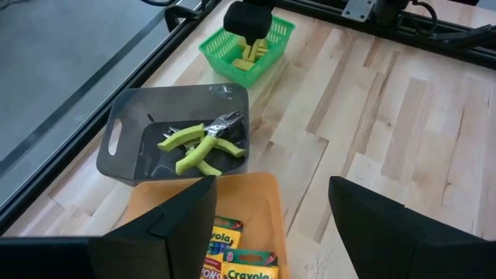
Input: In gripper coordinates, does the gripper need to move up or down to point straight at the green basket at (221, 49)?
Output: up
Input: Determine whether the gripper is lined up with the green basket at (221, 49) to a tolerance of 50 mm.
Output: Nope.
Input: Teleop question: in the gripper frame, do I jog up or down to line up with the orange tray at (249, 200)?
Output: down
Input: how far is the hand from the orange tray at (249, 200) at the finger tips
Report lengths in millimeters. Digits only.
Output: 254
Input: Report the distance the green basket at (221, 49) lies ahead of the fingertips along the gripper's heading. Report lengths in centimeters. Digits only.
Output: 40.0
